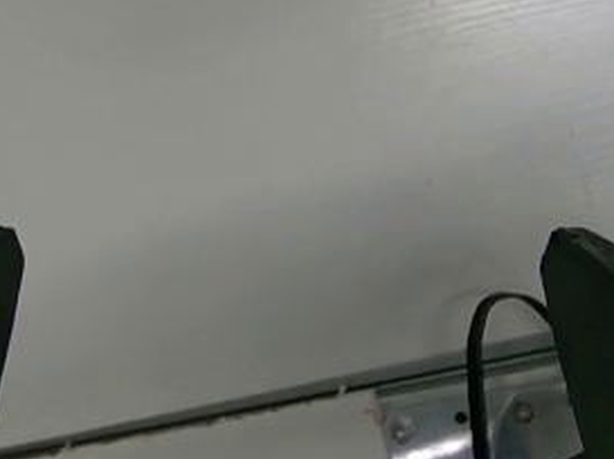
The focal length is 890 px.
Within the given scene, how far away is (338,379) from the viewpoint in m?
0.47

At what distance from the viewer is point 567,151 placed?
1.386ft

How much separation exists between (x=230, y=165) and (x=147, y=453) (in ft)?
0.55

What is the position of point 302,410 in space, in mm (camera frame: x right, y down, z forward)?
(-3, 93, 475)

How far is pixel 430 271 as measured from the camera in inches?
17.65

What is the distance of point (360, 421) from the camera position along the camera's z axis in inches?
18.45

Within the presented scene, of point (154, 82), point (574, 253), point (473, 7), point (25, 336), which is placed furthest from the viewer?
point (25, 336)

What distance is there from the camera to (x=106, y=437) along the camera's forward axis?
51.6 cm

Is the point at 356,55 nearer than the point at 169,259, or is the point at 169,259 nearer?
the point at 356,55

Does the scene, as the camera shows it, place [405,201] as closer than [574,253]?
No

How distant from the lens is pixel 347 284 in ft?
1.51

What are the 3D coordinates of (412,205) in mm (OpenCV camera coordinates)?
(52, -12, 444)

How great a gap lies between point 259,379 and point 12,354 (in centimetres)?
14.6

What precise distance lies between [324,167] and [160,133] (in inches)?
3.54

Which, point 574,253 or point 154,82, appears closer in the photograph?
point 574,253

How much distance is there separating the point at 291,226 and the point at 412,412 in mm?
111

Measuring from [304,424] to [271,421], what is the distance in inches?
0.72

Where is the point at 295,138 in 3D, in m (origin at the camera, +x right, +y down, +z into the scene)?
(-0.006, -0.047, 0.450)

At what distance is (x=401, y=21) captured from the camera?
427mm

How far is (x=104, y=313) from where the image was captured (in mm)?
493

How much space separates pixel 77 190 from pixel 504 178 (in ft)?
0.74

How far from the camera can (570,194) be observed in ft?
1.40

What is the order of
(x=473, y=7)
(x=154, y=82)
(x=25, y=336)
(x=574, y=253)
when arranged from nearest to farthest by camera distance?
(x=574, y=253)
(x=473, y=7)
(x=154, y=82)
(x=25, y=336)
